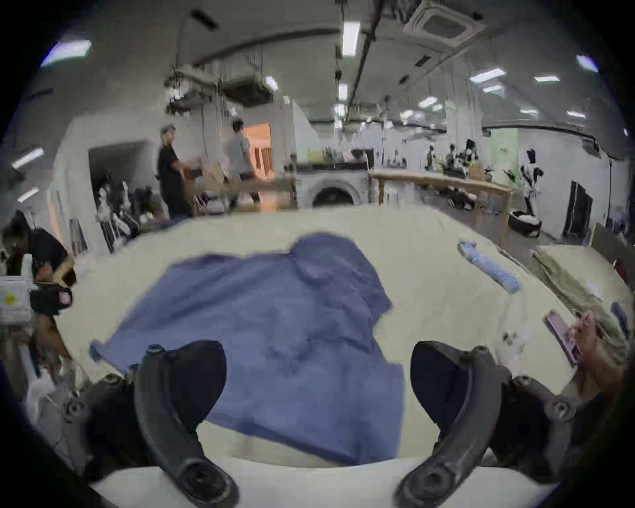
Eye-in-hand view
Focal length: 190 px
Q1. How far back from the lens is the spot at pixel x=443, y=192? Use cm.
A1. 411.6 centimetres.

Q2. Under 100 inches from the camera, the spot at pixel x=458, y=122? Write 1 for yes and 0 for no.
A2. 0

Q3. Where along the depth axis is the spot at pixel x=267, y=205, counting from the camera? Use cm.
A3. 198.0 centimetres.

